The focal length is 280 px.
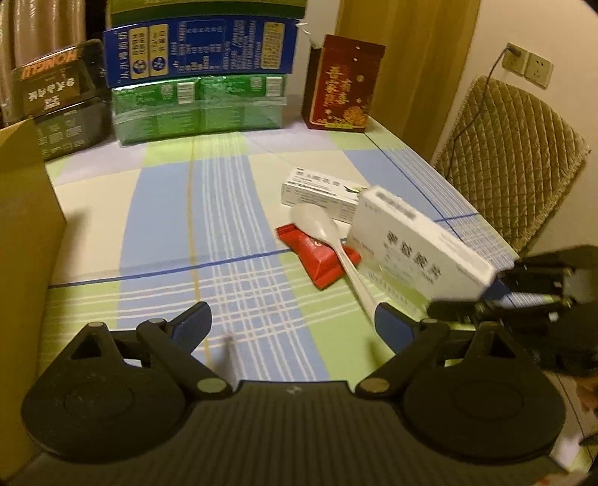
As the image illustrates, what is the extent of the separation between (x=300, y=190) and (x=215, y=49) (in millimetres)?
244

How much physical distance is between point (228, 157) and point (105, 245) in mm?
197

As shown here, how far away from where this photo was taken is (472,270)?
16.2cm

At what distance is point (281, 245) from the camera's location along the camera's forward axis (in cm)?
25.5

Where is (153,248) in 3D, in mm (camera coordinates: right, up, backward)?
(-128, -10, -231)

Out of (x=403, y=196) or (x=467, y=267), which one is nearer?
(x=467, y=267)

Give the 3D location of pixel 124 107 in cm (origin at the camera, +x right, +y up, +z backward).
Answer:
(-24.1, 18.5, -31.1)

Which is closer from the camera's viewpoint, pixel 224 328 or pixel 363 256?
pixel 224 328

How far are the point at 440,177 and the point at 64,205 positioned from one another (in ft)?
1.766

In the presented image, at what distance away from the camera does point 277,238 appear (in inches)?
10.27

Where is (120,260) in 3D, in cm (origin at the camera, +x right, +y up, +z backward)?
(-15.5, -2.1, -21.5)

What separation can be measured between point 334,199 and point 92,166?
336 millimetres

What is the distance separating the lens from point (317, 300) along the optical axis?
8.54 inches

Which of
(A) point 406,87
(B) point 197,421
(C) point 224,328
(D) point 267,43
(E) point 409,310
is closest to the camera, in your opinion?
(B) point 197,421

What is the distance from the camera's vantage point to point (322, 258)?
0.227 meters

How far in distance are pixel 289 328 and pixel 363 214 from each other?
0.349 feet

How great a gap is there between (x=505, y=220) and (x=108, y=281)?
2.823ft

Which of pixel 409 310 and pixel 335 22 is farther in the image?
pixel 335 22

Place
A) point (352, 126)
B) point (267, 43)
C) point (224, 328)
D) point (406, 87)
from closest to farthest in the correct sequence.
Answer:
1. point (224, 328)
2. point (267, 43)
3. point (352, 126)
4. point (406, 87)

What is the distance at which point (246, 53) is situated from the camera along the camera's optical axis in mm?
328

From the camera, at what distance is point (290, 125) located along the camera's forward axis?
1.476 feet

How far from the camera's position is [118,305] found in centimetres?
18.5

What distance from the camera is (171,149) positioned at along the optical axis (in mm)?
356
